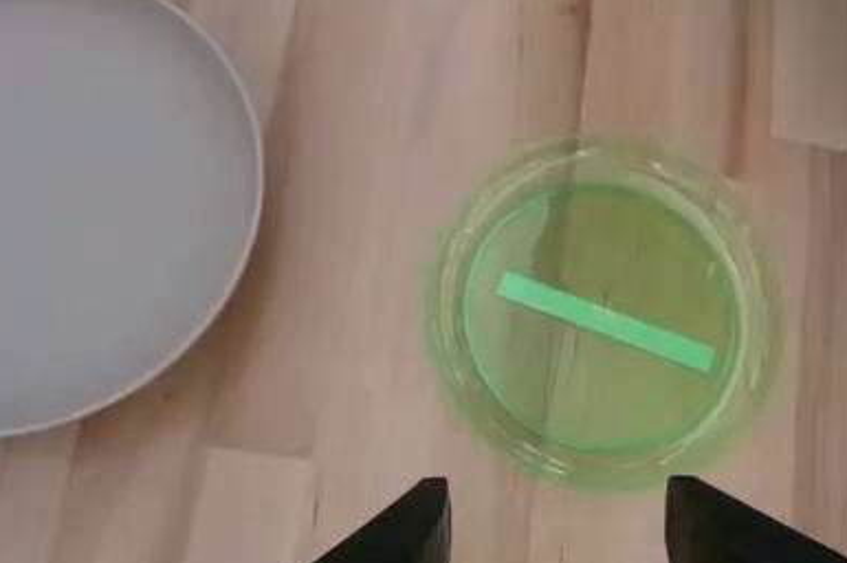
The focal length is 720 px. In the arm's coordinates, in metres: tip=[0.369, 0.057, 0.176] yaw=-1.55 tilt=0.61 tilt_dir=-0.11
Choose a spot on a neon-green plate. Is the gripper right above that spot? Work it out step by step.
Neon-green plate: pixel (606, 311)
Going straight down, the gripper lands at: (485, 540)
Offset right in the picture ≈ 0.051 m
Offset up in the picture ≈ 0.098 m
Picture right, in the arm's axes = (cos(yaw), sin(yaw)) = (cos(-1.55), sin(-1.55)) = (0.021, -1.000)
Picture up, in the arm's axes = (-sin(yaw), cos(yaw)) = (1.000, 0.021)
Move = offset right × picture right + offset up × picture up = 0.051 × (0.021, -1.000) + 0.098 × (1.000, 0.021) = (0.099, -0.049) m
New position = tip + move = (0.369, 0.057) + (0.099, -0.049) = (0.468, 0.008) m
Distance to move = √(0.099² + (-0.049)²) = 0.110 m
Lined up (within 0.02 m)? 0.110 ≥ 0.02, so no
